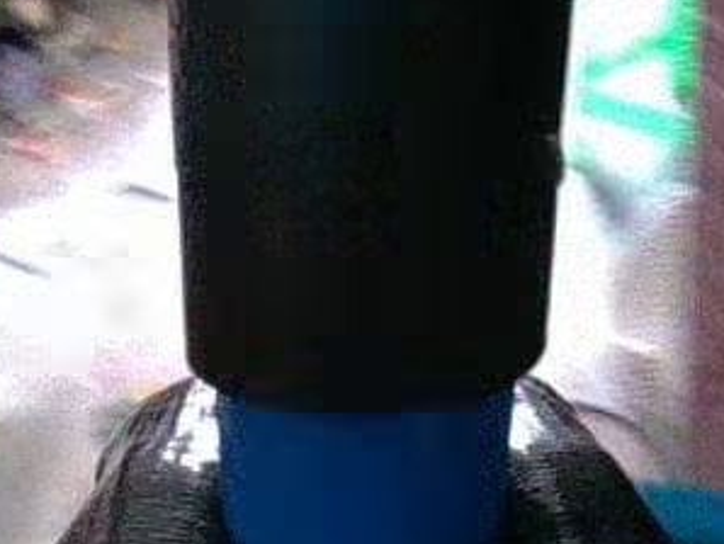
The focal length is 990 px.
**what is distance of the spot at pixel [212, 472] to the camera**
Measured from the camera, the spot at pixel [212, 472] is 68 millimetres away.

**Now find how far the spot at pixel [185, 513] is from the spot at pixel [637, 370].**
The estimated distance from the spot at pixel [185, 513] to the spot at pixel [637, 370] is 1149 millimetres.

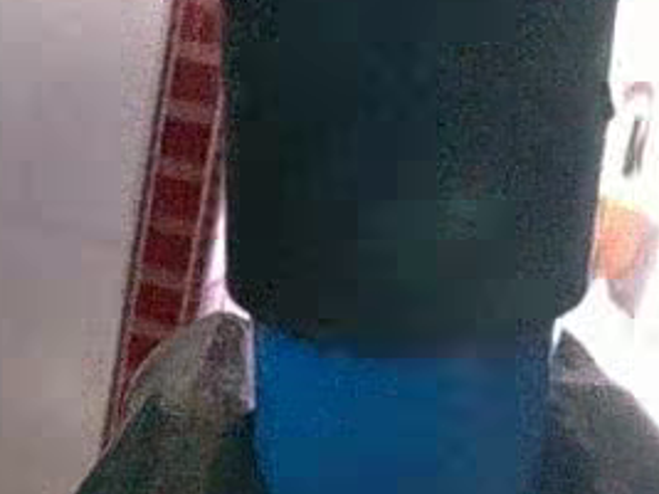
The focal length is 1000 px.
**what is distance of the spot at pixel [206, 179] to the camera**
Measured from the camera, the spot at pixel [206, 179] is 830 millimetres away.

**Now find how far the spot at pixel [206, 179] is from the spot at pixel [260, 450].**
The estimated distance from the spot at pixel [206, 179] to the spot at pixel [260, 450] is 769 millimetres.

